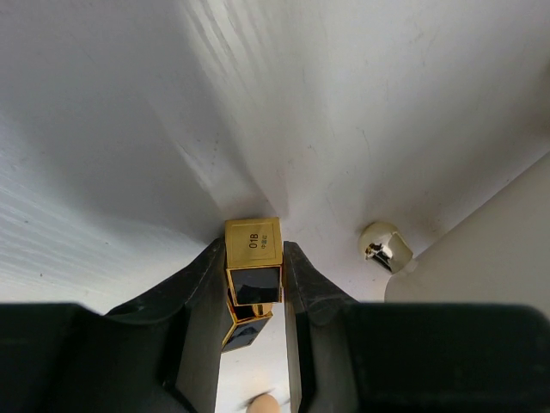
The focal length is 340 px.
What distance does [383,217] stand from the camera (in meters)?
0.198

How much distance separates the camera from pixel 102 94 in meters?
0.083

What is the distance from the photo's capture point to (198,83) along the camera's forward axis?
91 mm

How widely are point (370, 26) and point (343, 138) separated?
1.67 inches

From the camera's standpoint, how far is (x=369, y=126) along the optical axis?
0.134 metres

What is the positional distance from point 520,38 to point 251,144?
0.375 ft

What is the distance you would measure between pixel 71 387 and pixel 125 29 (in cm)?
7.2

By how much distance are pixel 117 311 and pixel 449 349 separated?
2.61 inches

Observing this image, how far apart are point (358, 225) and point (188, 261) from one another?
98 millimetres

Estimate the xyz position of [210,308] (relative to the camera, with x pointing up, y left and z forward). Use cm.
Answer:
(-2.9, 1.7, 9.9)

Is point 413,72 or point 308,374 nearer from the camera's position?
point 308,374

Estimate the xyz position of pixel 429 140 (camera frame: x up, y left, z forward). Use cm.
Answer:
(3.3, -7.6, 15.8)

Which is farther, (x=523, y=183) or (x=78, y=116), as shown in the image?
(x=523, y=183)

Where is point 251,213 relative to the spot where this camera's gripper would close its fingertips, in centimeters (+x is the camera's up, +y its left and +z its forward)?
(1.5, 0.2, -0.5)

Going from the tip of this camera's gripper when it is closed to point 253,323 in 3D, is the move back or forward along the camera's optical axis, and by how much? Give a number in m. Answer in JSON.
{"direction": "forward", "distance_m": 0.021}

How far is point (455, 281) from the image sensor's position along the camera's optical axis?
0.503 feet

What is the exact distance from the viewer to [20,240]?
0.347ft

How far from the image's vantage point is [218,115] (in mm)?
102

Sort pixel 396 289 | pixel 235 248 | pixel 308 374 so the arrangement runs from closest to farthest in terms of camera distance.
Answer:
pixel 308 374, pixel 235 248, pixel 396 289

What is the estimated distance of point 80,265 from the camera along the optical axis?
126 mm

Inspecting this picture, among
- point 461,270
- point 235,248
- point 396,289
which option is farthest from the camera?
point 396,289

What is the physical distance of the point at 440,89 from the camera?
0.134 m

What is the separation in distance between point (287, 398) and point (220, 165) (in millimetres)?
547

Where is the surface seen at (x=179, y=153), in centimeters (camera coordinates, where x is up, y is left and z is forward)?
(1.8, 2.8, 10.6)

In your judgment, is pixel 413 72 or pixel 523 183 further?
pixel 523 183

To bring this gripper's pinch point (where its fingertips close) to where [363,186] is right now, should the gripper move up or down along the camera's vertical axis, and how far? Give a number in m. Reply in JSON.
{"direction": "up", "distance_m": 0.028}

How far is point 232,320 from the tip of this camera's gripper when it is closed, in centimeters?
4.1
